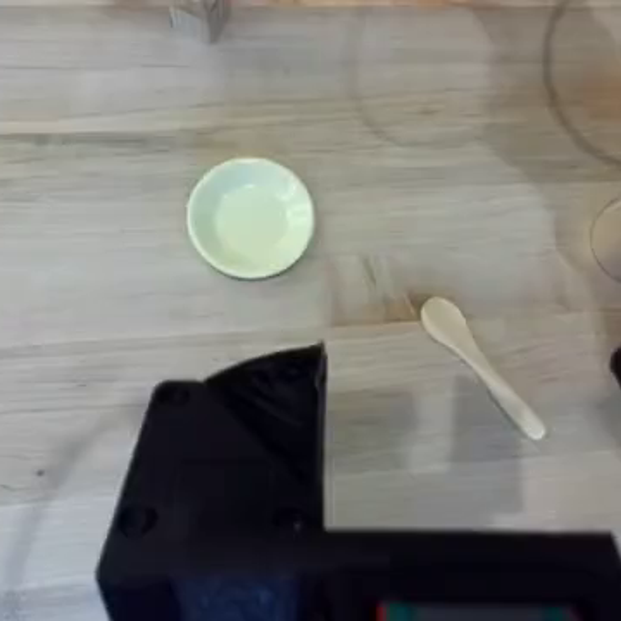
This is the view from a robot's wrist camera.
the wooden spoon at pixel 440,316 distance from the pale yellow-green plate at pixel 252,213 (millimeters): 138
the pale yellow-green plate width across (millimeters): 79
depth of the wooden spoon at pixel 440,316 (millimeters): 404
